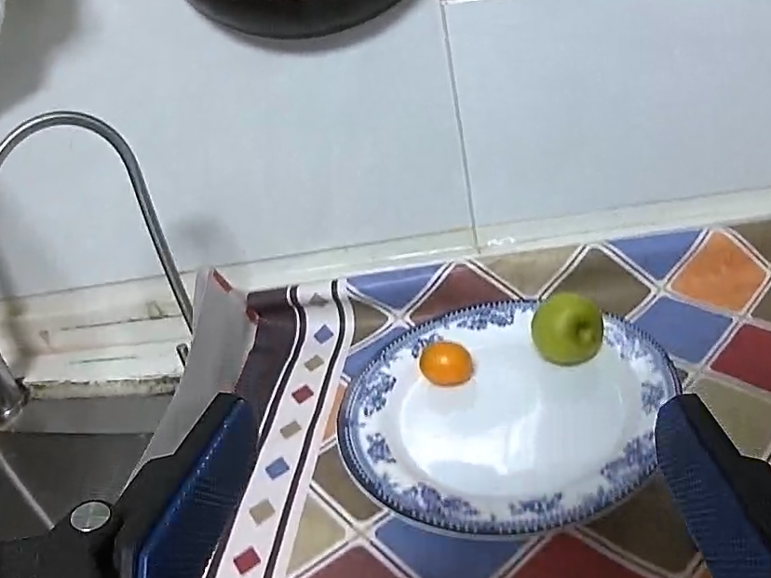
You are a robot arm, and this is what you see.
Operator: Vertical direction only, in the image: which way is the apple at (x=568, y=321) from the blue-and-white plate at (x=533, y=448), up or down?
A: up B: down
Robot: A
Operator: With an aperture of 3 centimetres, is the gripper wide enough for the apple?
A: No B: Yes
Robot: A
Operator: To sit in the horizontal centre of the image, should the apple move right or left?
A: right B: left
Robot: B
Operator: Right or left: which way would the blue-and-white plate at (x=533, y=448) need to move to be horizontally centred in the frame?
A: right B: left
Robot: B
